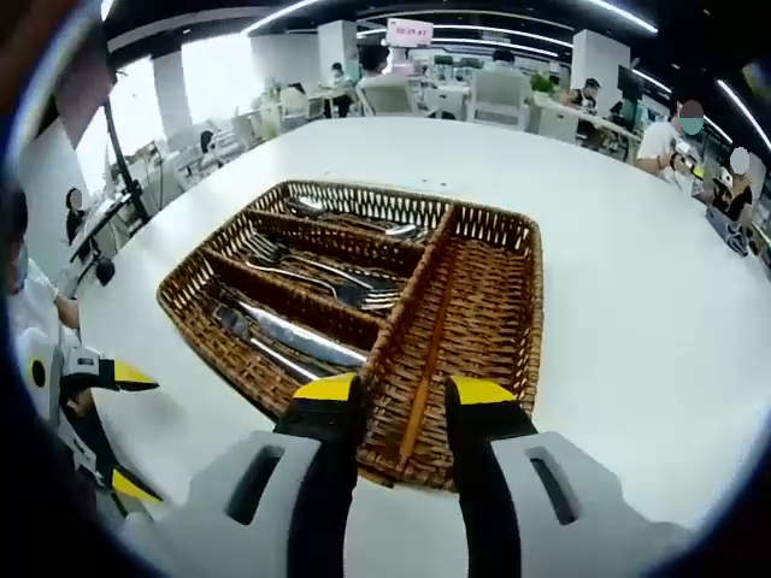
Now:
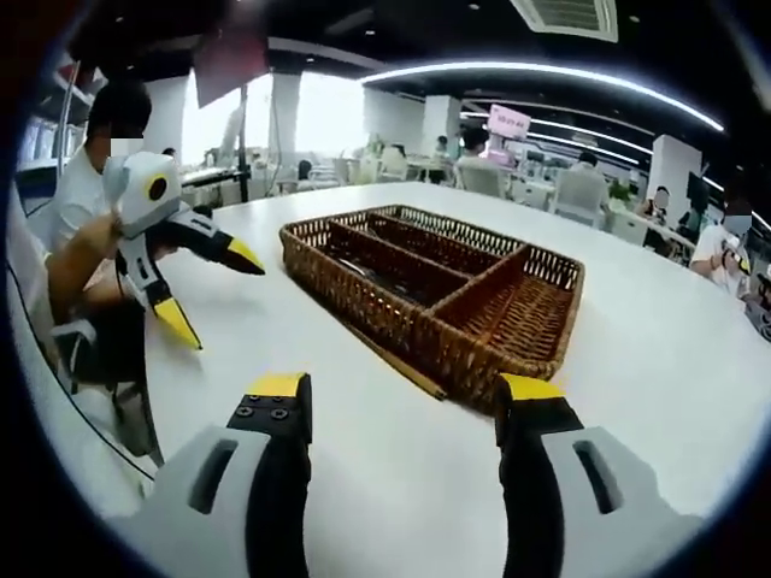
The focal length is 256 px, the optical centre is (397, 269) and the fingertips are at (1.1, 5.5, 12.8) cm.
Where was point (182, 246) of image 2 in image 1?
[90, 387]
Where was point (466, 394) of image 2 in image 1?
[422, 465]
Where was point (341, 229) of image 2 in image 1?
[219, 260]
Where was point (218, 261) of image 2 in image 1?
[119, 389]
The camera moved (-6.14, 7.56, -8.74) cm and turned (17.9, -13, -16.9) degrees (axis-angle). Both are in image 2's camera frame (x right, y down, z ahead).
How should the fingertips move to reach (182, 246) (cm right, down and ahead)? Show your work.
Match in image 1: (90, 387)
Lens distortion: too large to triangulate
Depth by eye ≈ 20.3 cm
Right of the camera ≈ -23.3 cm
Down from the camera ≈ -2.5 cm
Offset = (right, down, depth) − fingertips = (-23.3, -2.5, 20.3) − (1.1, 5.5, 12.8) = (-24.4, -8.0, 7.5) cm
Between the fingers? no
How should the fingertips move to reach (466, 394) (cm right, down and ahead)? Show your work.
Match in image 1: (422, 465)
Lens distortion: too large to triangulate
Depth by eye ≈ 15.9 cm
Right of the camera ≈ 4.8 cm
Down from the camera ≈ 8.8 cm
Offset = (right, down, depth) − fingertips = (4.8, 8.8, 15.9) − (1.1, 5.5, 12.8) = (3.7, 3.3, 3.1) cm
Between the fingers? no
